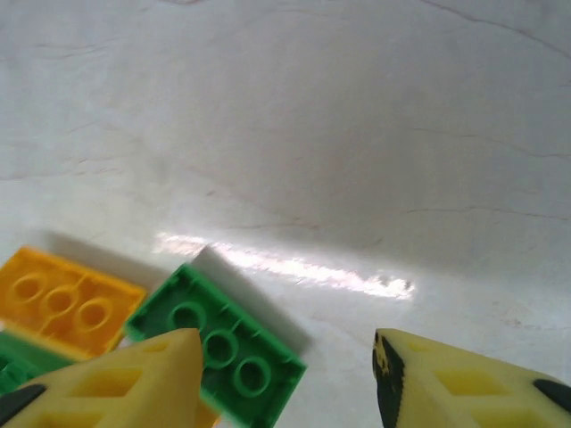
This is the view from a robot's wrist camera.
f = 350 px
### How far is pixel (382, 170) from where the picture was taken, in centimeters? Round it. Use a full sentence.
Pixel (382, 170) has a depth from the camera of 12 cm.

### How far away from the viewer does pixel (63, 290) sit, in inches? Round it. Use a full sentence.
Pixel (63, 290) sits 6 in from the camera.

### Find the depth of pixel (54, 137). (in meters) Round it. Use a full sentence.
In this image, the depth of pixel (54, 137) is roughly 0.15 m.

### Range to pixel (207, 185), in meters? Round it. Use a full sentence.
Pixel (207, 185) has a depth from the camera of 0.14 m.

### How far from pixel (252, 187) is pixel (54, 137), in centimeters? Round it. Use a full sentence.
A string stretched from pixel (54, 137) to pixel (252, 187) would measure 9 cm.

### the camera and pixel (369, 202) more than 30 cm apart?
No.

